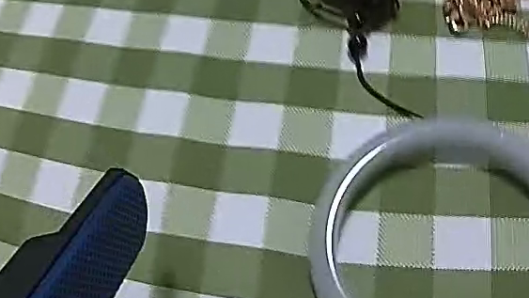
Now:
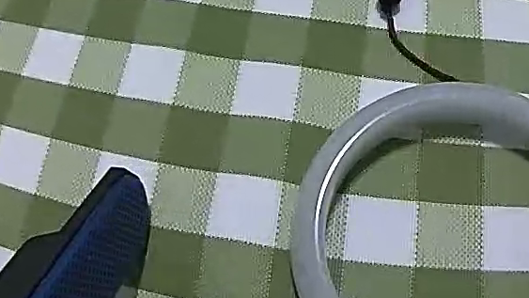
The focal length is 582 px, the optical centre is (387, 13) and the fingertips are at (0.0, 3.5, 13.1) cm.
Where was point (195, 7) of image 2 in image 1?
[198, 58]
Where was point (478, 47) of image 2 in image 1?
[433, 84]
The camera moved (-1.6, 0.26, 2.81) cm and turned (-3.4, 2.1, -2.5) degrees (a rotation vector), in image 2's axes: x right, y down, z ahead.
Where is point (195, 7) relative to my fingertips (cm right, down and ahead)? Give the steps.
Match in image 1: (198, 58)
Lens distortion: too large to triangulate
Depth by eye ≈ 14.3 cm
Right of the camera ≈ -4.9 cm
Down from the camera ≈ -0.2 cm
Offset = (right, down, depth) − fingertips = (-4.9, -0.2, 14.3) − (0.0, 3.5, 13.1) = (-4.9, -3.7, 1.2) cm
Between the fingers? no
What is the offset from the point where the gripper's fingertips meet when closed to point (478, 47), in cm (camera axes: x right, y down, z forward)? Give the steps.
Match in image 1: (433, 84)
Lens distortion: small
Corrected for the turn = (433, 84) rotated by (3.4, -2.1, 2.5) degrees = (409, 51)
Parallax in x = 409 − 478 = -69 px
Pixels from centre = 409 − 387 = 22 px
Depth = (focal length × move right − pixels from centre × move ahead) / parallax = (582 × (-1.6) − 22 × 2.81) / (-69) = (-931.2 − 61.82) / (-69) = -993.02 / (-69) = 14.4 cm
Right of the camera = (x − centre x) × depth / focal length = (478 − 387) × 14.4 / 582 = 2.3 cm
Down from the camera = (y − centre y) × depth / focal length = (47 − 13) × 14.4 / 582 = 0.8 cm
Offset = (right, down, depth) − fingertips = (2.3, 0.8, 14.4) − (0.0, 3.5, 13.1) = (2.3, -2.7, 1.3) cm
Between the fingers? no
